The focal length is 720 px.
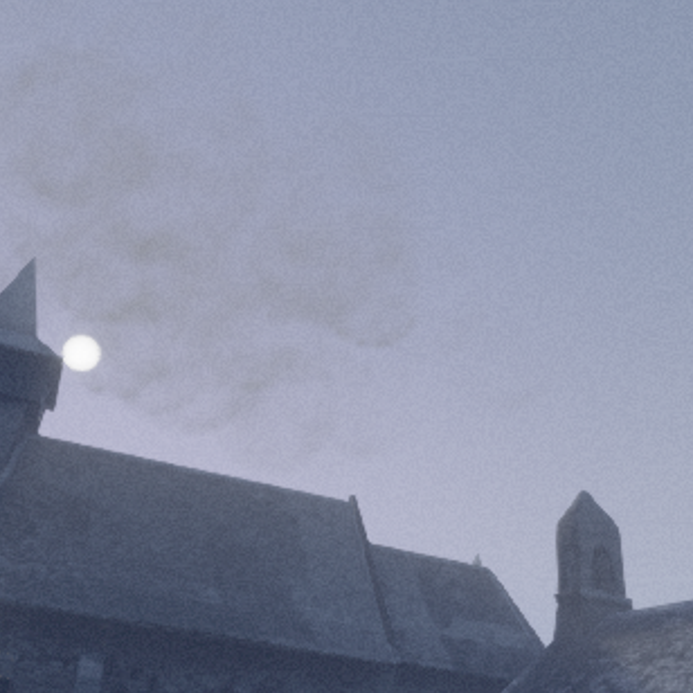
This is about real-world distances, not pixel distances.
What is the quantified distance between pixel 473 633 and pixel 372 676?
493cm

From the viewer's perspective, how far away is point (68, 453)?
24.7 m

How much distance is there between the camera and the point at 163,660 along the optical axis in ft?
63.9

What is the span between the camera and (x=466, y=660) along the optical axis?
76.7 feet

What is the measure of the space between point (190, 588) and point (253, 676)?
3149 mm

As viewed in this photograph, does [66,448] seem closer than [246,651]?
No

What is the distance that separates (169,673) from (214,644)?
144cm

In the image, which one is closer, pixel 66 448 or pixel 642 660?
pixel 642 660

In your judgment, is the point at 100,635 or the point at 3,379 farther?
the point at 3,379

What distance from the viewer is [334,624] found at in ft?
72.9

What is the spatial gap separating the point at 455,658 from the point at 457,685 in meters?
0.81

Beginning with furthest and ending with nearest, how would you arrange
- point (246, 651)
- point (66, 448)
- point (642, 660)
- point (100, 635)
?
1. point (66, 448)
2. point (246, 651)
3. point (100, 635)
4. point (642, 660)

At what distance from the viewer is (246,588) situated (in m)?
22.2

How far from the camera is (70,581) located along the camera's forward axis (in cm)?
1979

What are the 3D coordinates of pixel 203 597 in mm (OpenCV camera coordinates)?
(-4323, 7642, 21161)

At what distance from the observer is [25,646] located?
60.2ft

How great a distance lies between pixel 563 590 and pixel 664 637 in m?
4.80

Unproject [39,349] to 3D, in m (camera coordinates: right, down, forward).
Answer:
(-10.63, 0.27, 24.44)

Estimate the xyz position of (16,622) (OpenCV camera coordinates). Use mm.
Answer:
(-8752, 7401, 18501)

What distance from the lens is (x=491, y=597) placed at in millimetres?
27394

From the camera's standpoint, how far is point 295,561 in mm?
24163

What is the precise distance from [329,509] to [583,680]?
37.2 ft

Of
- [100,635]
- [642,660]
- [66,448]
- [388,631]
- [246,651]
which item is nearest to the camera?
[642,660]
